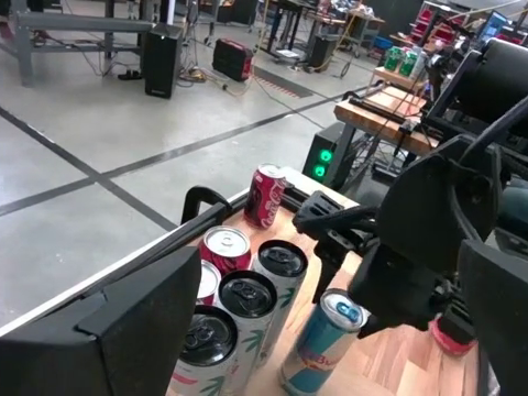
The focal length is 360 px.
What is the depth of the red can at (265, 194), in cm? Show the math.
Physical span ≈ 13.0 cm
Edge pixels: (256, 227), (273, 165)
Span in the image = sqrt((273 - 256)^2 + (227 - 165)^2) = 64 px
Distance = focal length * physical span / span in the image = 360 * 13.0 / 64 = 73.1 cm
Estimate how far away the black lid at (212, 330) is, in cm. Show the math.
Physical span ≈ 4.6 cm
Edge pixels: (203, 365), (219, 308)
Span in the image = sqrt((219 - 203)^2 + (365 - 308)^2) = 59 px
Distance = focal length * physical span / span in the image = 360 * 4.6 / 59 = 28.1 cm
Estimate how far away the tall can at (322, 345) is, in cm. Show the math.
Physical span ≈ 5.0 cm
Edge pixels: (301, 332), (341, 358)
Span in the image = sqrt((341 - 301)^2 + (358 - 332)^2) = 48 px
Distance = focal length * physical span / span in the image = 360 * 5.0 / 48 = 37.5 cm
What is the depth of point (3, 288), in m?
1.419
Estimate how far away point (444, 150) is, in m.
0.195
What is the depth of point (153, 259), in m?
0.579
